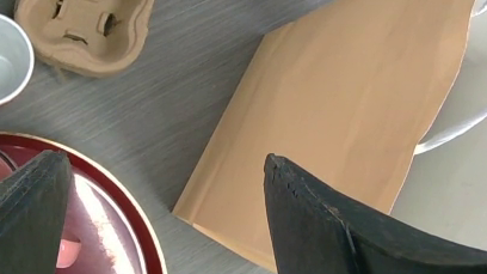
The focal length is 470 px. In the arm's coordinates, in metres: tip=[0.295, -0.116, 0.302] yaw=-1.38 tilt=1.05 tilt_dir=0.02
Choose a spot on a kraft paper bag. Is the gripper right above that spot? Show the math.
Kraft paper bag: at (343, 91)
Going straight down, the gripper lands at: (76, 169)
Gap right in the image ≈ 0.142 m
Gap up in the image ≈ 0.045 m
Image right, in the arm's axes = (cos(yaw), sin(yaw)) = (cos(-1.38), sin(-1.38)) = (0.190, -0.982)
Image up, in the arm's axes = (-sin(yaw), cos(yaw)) = (0.982, 0.190)
Move = gap right · image right + gap up · image up = 0.142 · (0.190, -0.982) + 0.045 · (0.982, 0.190) = (0.071, -0.131) m
Goal = tip + move = (0.295, -0.116) + (0.071, -0.131) = (0.366, -0.247) m
Length of the move = √(0.071² + (-0.131)²) = 0.149 m
Lined up (within 0.02 m)? 0.149 ≥ 0.02, so no
